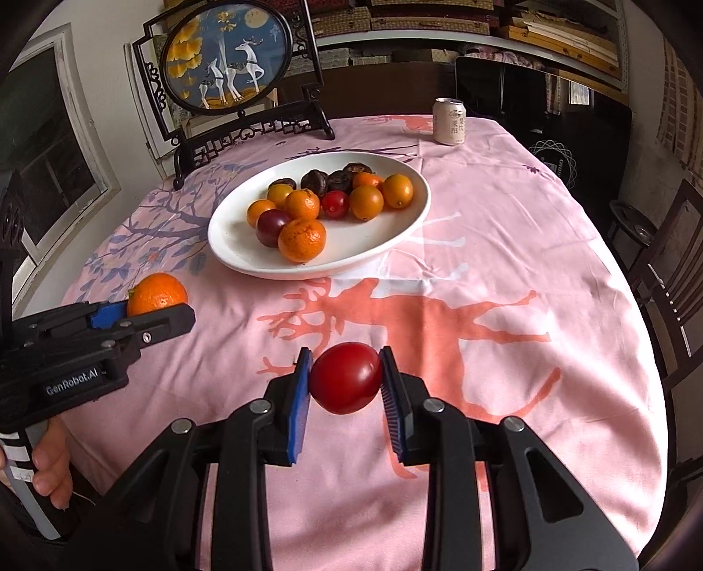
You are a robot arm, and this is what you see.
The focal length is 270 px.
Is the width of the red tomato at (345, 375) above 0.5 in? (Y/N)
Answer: Y
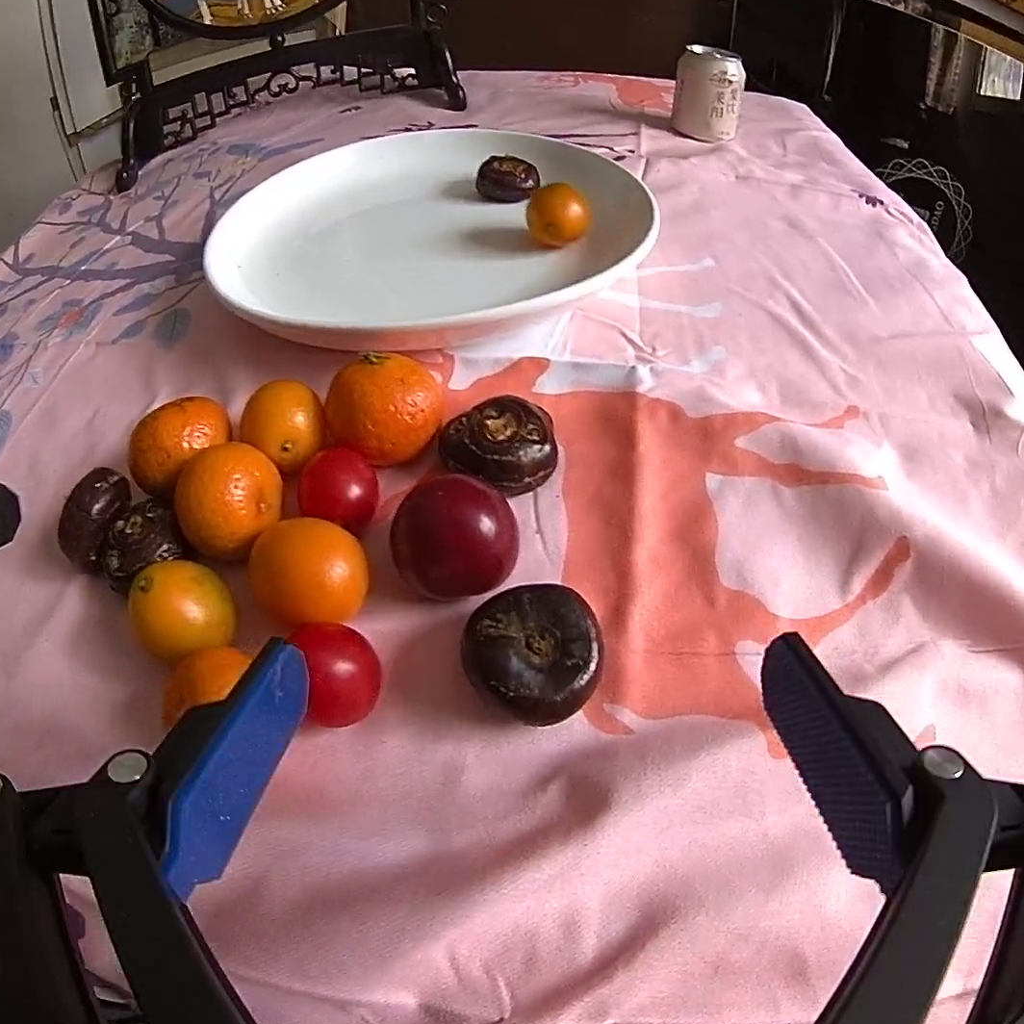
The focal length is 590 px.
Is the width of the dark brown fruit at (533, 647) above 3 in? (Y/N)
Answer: N
